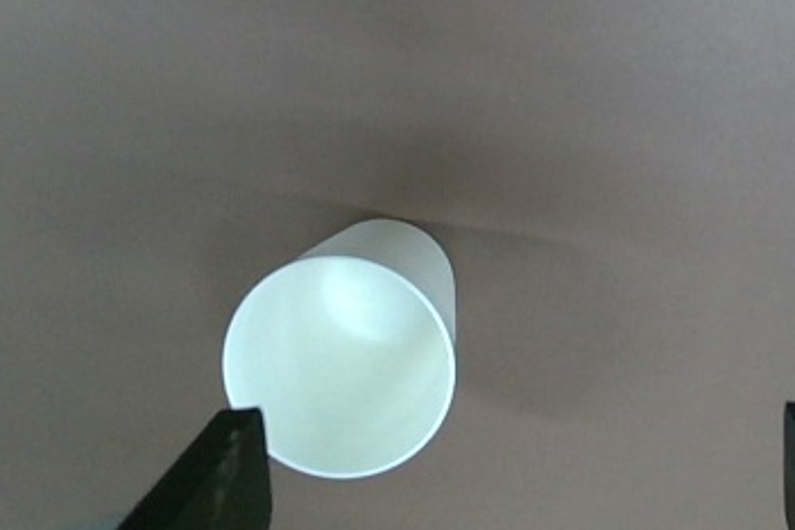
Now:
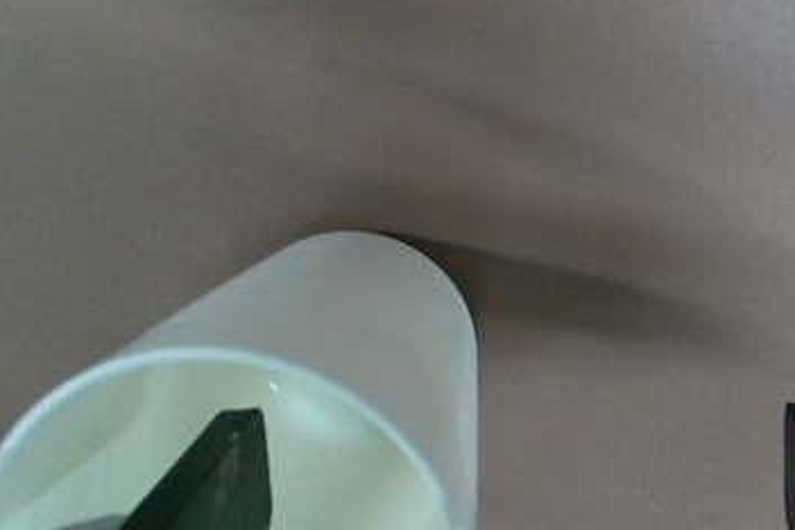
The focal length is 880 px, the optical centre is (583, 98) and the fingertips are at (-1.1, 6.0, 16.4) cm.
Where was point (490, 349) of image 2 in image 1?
[467, 287]
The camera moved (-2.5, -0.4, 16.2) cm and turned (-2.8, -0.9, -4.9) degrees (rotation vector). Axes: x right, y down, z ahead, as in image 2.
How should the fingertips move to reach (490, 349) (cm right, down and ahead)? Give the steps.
In image 1: (467, 287)
Lens distortion: small
Corrected for the turn = (467, 287) rotated by (2.8, 0.9, 4.9) degrees = (468, 232)
Shift in y = 232 - 349 = -117 px
Pixels from centre = 232 - 98 = 134 px
Depth = (focal length * move down - pixels from centre * move ahead) / shift = (880 * (-0.4) - 134 * 16.2) / (-117) = (-352 - 2170.8) / (-117) = -2522.8 / (-117) = 21.6 cm
Right of the camera = (x - centre x) * depth / focal length = (490 - 583) * 21.6 / 880 = -2.3 cm
Down from the camera = (y - centre y) * depth / focal length = (349 - 98) * 21.6 / 880 = 6.2 cm
Offset = (right, down, depth) - fingertips = (-2.3, 6.2, 21.6) - (-1.1, 6.0, 16.4) = (-1.2, 0.2, 5.2) cm
Would closing now pinch that exact spot? no
